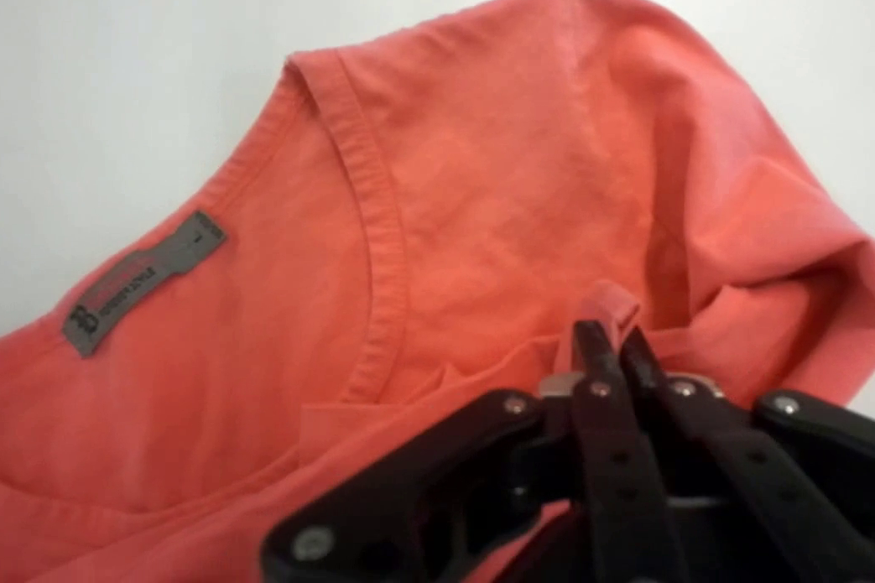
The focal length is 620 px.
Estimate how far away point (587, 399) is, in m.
0.12
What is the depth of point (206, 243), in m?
0.20
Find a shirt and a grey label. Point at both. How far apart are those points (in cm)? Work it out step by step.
Shirt: at (507, 170), depth ≈ 20.9 cm
Grey label: at (146, 267), depth ≈ 20.4 cm
Offset in the image plane ≈ 12.4 cm
Depth offset = 20.9 - 20.4 = 0.5 cm
Total distance = sqrt(offset in the image plane^2 + depth offset^2) = sqrt(12.4^2 + 0.5^2) = 12.4 cm
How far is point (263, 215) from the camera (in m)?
0.21
